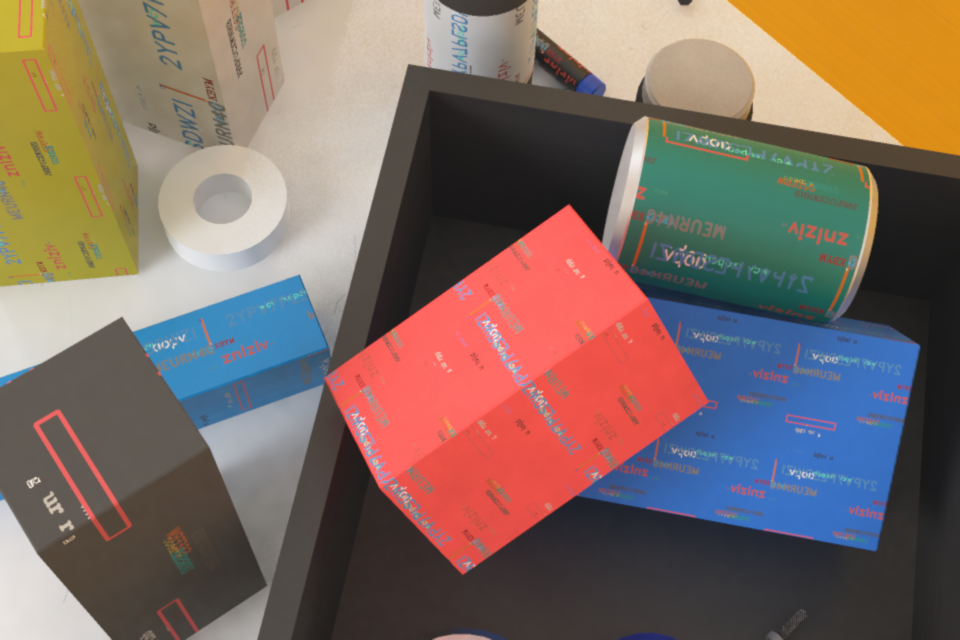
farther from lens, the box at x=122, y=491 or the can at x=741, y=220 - The can.
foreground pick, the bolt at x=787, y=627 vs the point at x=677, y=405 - The point at x=677, y=405.
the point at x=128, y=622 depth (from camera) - 0.62m.
